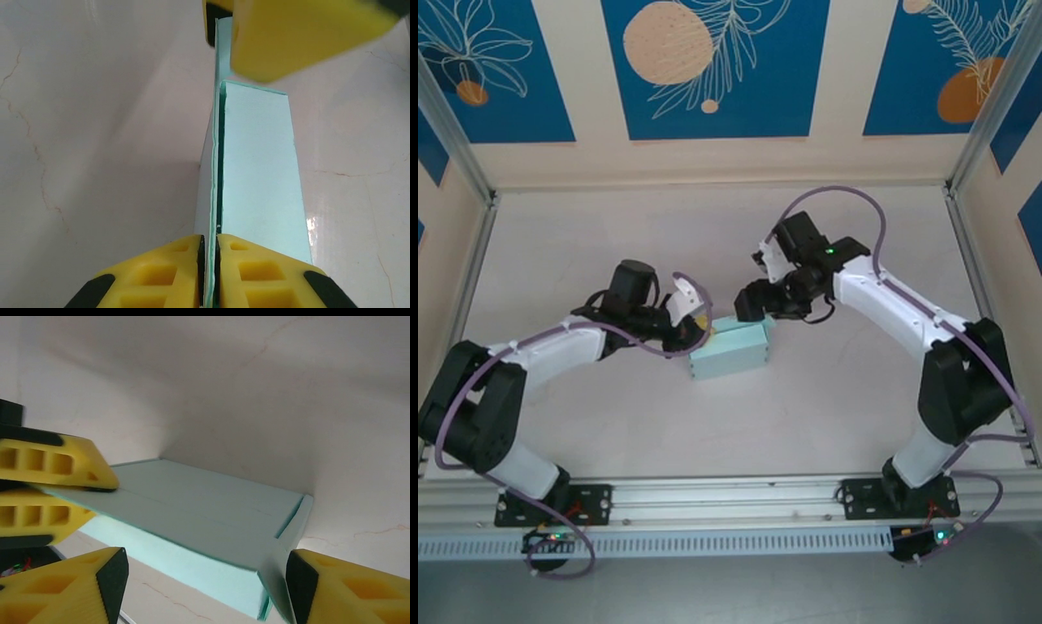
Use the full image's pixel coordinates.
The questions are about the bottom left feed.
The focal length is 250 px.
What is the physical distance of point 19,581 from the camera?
0.213 feet

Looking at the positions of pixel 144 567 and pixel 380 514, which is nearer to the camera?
pixel 380 514

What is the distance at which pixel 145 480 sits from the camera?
0.17 meters

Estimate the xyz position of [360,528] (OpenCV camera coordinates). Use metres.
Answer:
(0.116, 0.043, 0.184)

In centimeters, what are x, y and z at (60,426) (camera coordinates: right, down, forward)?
(-19.5, -5.9, 34.2)

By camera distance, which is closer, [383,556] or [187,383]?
[383,556]

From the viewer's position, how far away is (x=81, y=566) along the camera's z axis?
7.4 centimetres

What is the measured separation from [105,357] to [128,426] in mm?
82

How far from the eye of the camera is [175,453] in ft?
0.84

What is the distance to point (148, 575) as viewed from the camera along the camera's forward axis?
0.990 ft

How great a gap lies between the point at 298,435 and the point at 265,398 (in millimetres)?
40

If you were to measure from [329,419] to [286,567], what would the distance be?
0.13m

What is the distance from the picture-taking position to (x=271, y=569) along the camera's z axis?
0.303 ft

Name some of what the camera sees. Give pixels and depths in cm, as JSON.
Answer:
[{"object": "box", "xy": [192, 514], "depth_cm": 12.5}]

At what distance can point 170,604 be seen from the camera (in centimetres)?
29.1

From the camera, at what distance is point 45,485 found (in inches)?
5.16

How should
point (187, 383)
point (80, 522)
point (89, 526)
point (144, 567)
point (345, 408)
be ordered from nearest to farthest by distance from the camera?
point (80, 522), point (89, 526), point (345, 408), point (187, 383), point (144, 567)

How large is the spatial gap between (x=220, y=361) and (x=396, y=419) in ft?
0.46
